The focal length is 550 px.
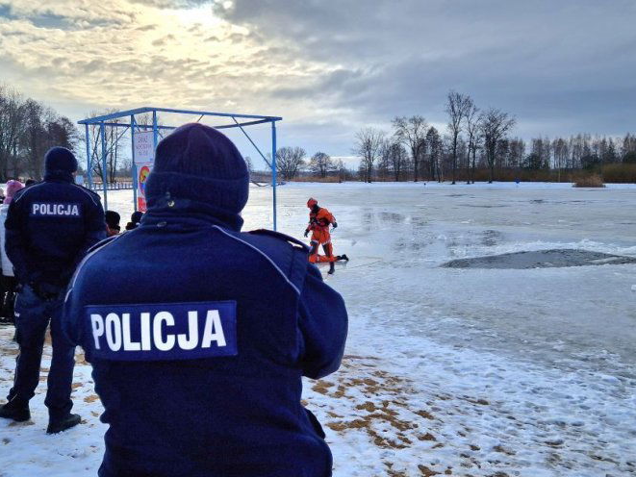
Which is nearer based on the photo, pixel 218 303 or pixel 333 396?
pixel 218 303

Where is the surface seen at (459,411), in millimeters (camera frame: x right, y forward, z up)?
(1198, 4592, -1462)

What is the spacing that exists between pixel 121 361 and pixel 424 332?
5.89 metres

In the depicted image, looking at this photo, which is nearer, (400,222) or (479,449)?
(479,449)

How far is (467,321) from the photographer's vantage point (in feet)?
24.4

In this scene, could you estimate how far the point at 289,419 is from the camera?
1.47 meters

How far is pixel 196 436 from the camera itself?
4.63ft

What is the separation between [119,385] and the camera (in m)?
1.47

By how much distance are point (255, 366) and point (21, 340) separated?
3.02 metres

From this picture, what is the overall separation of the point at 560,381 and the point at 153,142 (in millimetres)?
7738

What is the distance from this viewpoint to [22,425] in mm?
3857

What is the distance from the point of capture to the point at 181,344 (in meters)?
1.39

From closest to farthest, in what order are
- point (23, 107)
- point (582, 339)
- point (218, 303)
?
point (218, 303)
point (582, 339)
point (23, 107)

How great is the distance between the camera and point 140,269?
1.42 m

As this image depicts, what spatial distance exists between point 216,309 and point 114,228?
22.1 feet

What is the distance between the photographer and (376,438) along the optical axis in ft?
13.1

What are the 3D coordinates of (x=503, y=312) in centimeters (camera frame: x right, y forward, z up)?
(272, 793, -108)

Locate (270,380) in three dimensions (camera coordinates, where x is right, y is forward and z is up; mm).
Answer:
(-124, 1445, -375)

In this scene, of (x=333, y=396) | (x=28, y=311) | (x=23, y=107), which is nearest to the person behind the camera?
(x=28, y=311)

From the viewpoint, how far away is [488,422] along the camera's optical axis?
4372 mm

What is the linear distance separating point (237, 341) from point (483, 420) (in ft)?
11.8

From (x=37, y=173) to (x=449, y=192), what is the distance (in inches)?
2231

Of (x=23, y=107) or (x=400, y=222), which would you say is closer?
(x=400, y=222)
